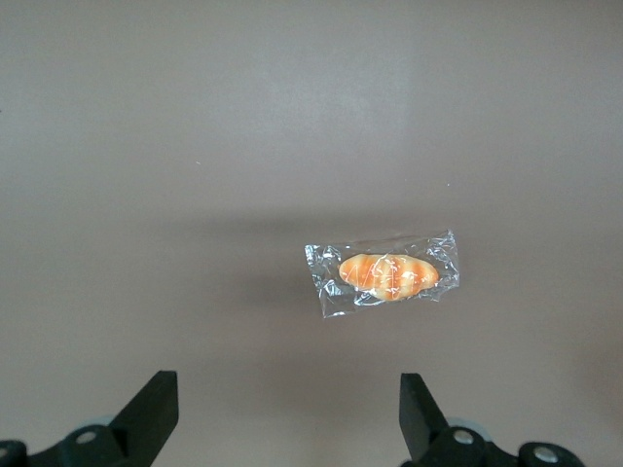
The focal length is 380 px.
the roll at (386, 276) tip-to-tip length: 12.9 centimeters
